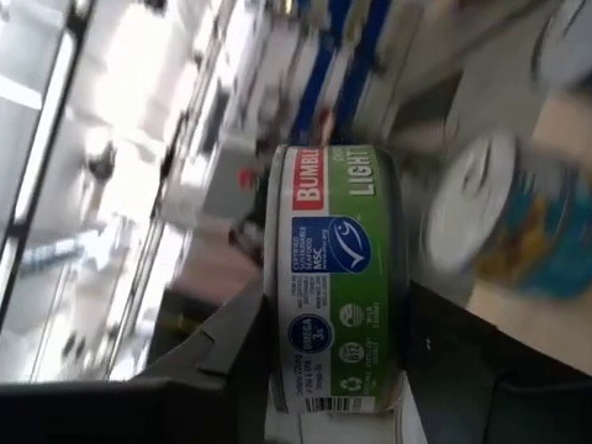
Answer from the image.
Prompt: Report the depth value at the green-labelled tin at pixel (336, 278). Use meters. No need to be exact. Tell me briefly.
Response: Close to 0.1 meters.

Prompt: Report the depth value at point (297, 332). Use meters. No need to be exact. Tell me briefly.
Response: Close to 0.1 meters.

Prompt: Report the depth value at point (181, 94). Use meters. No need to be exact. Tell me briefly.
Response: Close to 4.0 meters.

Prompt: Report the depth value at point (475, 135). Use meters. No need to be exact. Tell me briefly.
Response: Close to 2.3 meters.

